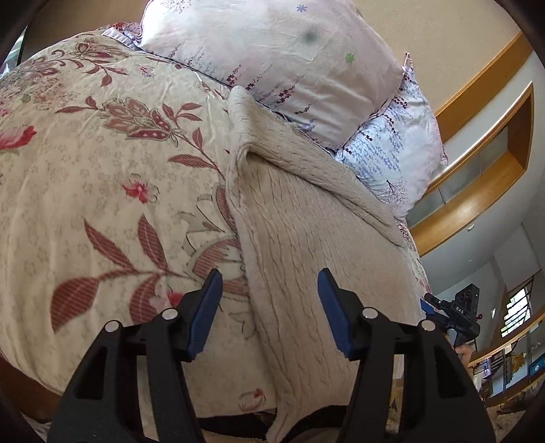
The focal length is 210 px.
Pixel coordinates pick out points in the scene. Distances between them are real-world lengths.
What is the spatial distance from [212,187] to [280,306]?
4.22 inches

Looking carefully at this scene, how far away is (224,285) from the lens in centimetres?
12.6

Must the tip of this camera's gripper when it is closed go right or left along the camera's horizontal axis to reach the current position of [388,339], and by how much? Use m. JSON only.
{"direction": "right", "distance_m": 0.042}

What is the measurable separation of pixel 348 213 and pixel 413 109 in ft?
1.457

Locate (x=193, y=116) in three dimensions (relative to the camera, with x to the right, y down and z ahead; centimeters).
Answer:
(-8.9, -12.1, 20.5)

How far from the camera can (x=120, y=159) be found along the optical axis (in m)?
0.117

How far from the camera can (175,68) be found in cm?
24.3

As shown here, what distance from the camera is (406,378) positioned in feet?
0.168

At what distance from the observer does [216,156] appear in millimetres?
196

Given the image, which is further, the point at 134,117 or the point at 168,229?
the point at 134,117

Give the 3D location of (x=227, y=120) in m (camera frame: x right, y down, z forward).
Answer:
(-0.057, -0.133, 0.248)

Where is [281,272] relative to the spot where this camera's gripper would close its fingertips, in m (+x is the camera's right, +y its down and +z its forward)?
(0.007, 0.001, 0.018)

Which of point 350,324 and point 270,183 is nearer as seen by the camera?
point 350,324

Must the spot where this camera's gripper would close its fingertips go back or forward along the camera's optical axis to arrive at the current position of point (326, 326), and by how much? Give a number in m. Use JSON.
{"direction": "forward", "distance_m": 0.021}

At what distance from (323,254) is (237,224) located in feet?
0.324

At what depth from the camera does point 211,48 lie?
9.44 inches

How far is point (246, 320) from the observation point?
0.121 metres

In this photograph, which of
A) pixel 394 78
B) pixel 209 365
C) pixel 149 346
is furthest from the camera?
pixel 394 78

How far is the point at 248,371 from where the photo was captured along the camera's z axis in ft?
0.329

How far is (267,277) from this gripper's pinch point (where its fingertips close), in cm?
0.7

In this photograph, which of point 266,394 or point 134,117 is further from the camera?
point 134,117

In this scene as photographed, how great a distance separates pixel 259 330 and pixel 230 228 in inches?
3.02

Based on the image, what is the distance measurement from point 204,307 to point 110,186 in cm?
9.6

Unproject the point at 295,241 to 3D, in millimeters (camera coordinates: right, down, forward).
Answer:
(21, 16, 181)

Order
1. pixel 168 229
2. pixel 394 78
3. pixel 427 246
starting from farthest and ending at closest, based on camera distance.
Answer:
pixel 427 246, pixel 394 78, pixel 168 229

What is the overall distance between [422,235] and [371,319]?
1.987 meters

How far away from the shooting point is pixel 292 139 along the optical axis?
0.985 feet
